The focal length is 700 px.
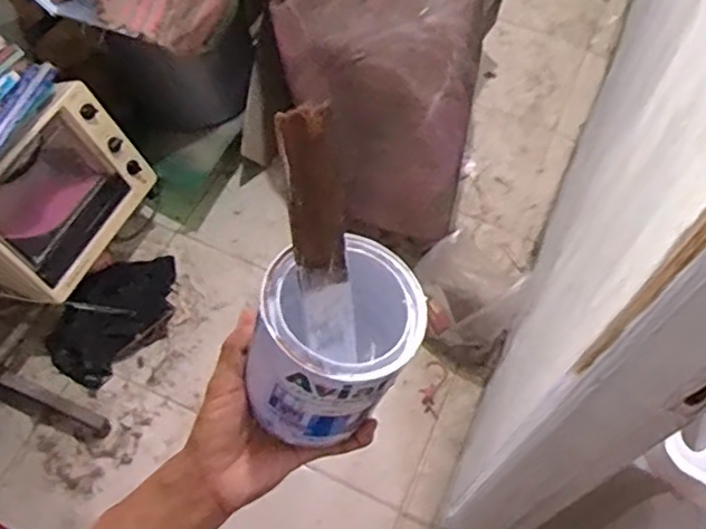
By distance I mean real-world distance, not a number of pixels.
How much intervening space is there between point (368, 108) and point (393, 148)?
4.48 inches

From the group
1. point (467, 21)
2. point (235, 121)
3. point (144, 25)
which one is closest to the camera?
point (144, 25)

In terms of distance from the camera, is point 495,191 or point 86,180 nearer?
point 86,180

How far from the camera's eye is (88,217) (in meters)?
1.719

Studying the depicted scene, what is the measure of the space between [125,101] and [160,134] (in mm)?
126

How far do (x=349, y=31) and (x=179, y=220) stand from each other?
0.706 meters

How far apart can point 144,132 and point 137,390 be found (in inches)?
28.21

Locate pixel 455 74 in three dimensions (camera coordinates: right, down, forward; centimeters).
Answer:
(25.1, -46.7, 171.5)

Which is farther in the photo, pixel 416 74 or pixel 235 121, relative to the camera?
pixel 235 121

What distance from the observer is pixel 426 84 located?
66.06 inches

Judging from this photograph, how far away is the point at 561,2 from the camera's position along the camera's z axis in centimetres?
258.3

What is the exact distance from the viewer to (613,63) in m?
2.326

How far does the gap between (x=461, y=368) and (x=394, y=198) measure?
462mm

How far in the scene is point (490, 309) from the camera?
1.586 meters

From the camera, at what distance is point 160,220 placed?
1928 mm

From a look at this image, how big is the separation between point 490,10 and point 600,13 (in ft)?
2.360

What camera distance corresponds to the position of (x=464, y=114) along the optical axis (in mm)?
1741

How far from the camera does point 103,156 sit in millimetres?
1688

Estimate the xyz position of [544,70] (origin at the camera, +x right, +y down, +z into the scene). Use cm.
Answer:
(63.3, -64.0, 231.0)

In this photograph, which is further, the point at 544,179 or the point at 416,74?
the point at 544,179

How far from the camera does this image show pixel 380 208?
1665 mm

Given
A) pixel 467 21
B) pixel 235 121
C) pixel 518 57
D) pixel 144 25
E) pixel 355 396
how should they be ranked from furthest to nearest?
pixel 518 57 → pixel 235 121 → pixel 467 21 → pixel 144 25 → pixel 355 396

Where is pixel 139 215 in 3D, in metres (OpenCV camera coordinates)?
(-0.586, -0.133, 1.918)
